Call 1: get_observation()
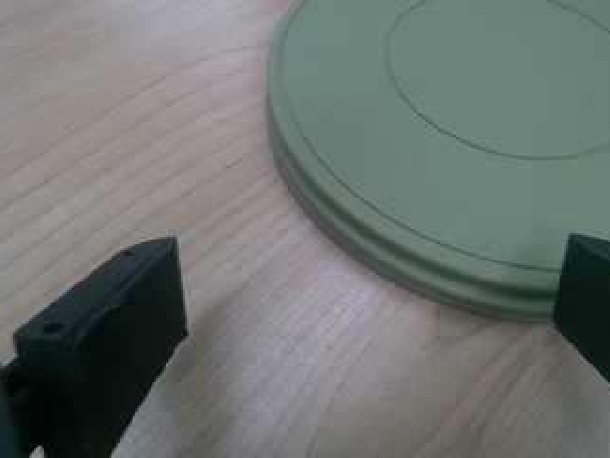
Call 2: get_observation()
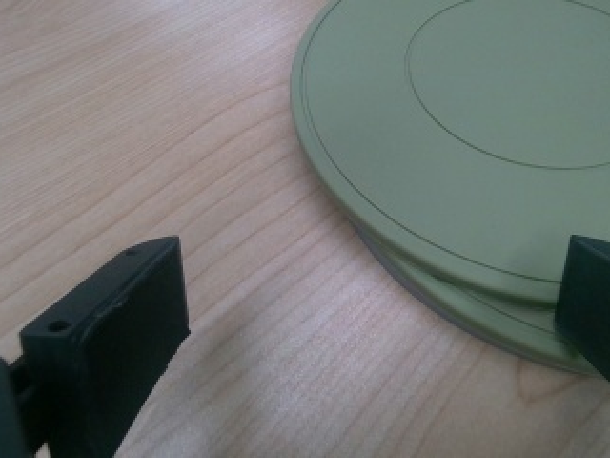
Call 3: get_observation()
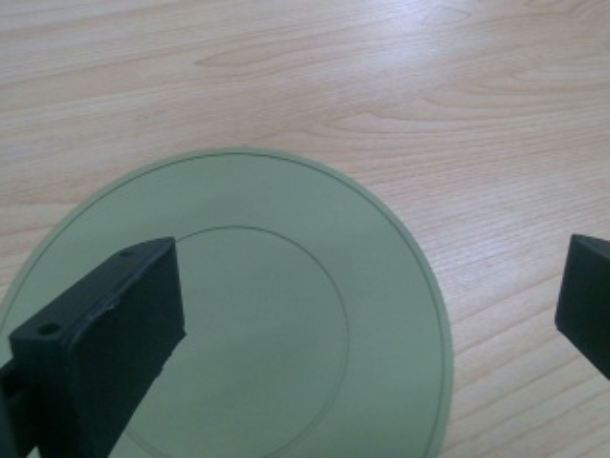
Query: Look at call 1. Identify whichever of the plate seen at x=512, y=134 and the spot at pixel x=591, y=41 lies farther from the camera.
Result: the spot at pixel x=591, y=41
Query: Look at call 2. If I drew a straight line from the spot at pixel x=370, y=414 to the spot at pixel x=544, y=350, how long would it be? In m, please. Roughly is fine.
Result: about 0.04 metres
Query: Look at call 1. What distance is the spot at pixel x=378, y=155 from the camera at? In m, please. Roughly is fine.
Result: about 0.11 metres
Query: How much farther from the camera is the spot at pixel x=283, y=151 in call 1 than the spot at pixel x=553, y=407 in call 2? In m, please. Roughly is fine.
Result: 0.03 metres
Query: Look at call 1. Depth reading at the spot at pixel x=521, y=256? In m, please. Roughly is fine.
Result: about 0.10 metres
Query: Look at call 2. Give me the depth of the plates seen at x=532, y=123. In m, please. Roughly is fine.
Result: about 0.10 metres
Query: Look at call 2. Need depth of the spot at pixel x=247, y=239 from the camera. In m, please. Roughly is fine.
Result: about 0.13 metres
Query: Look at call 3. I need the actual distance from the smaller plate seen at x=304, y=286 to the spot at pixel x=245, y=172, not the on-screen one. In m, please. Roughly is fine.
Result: about 0.06 metres
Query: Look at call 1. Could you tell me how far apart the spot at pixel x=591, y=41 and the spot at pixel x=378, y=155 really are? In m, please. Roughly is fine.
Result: about 0.08 metres
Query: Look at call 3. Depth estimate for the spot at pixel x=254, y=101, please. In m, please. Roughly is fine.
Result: about 0.20 metres
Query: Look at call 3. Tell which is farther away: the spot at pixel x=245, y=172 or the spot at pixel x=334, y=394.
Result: the spot at pixel x=245, y=172
